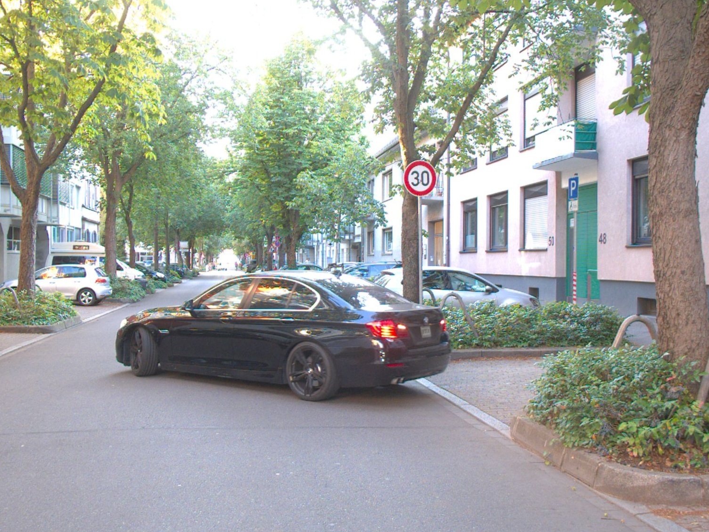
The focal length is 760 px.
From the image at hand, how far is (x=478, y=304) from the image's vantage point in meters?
14.8

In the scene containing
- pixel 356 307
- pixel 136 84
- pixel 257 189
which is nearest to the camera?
pixel 356 307

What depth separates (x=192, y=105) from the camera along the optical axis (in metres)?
31.9

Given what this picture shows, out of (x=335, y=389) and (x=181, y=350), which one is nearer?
(x=335, y=389)

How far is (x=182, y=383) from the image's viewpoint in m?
9.80

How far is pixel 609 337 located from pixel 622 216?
5.79m

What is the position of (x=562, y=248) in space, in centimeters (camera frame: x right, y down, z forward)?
(590, -49, 2188)

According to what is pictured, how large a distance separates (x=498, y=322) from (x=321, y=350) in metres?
5.43

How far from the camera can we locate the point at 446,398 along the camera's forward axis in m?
9.15

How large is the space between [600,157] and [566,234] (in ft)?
10.5

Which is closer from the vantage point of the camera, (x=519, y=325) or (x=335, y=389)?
(x=335, y=389)

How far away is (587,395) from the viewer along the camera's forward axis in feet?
21.0

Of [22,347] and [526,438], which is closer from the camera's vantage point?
[526,438]

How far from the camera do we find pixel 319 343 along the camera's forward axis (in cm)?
874

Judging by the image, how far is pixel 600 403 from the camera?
5.67 m

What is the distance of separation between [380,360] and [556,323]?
5.91 meters

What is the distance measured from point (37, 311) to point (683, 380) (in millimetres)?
15511

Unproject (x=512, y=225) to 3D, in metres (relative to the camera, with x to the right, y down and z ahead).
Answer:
(5.19, -1.27, 25.29)

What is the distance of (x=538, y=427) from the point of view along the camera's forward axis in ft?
21.5

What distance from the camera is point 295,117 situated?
117 ft

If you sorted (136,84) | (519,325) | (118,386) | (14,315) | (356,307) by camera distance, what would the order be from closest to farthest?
(356,307) → (118,386) → (519,325) → (14,315) → (136,84)

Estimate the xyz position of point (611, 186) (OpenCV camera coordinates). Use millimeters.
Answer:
(6233, -1835, 18709)

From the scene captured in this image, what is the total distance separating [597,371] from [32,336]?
1380cm
